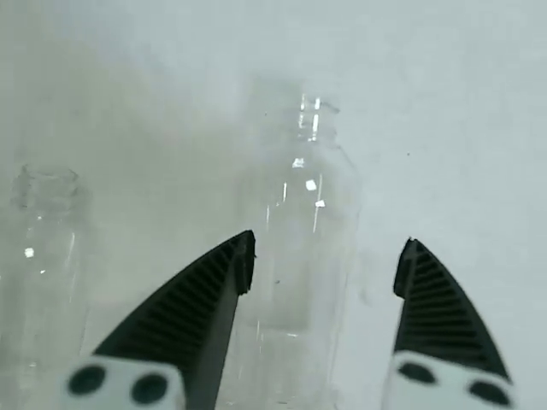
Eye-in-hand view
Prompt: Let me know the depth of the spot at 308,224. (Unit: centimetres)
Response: Roughly 16.2 cm.

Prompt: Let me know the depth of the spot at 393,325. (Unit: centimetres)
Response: Roughly 17.8 cm.

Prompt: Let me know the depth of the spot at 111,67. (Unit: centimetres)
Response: Roughly 14.2 cm.

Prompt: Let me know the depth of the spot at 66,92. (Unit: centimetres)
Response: Roughly 14.5 cm.

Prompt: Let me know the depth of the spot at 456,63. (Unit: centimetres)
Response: Roughly 14.3 cm.

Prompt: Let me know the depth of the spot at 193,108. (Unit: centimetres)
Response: Roughly 14.6 cm.

